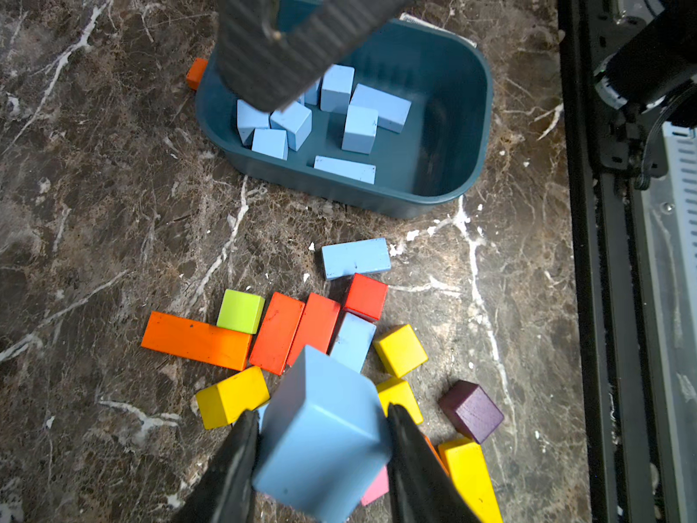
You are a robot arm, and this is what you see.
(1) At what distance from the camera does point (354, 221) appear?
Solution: 29.3 centimetres
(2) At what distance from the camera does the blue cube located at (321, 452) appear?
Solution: 8.1 centimetres
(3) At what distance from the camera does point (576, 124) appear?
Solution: 35.1 centimetres
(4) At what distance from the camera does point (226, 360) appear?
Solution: 23.5 centimetres
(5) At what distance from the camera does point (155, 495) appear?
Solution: 21.9 centimetres
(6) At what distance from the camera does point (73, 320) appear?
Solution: 23.6 centimetres
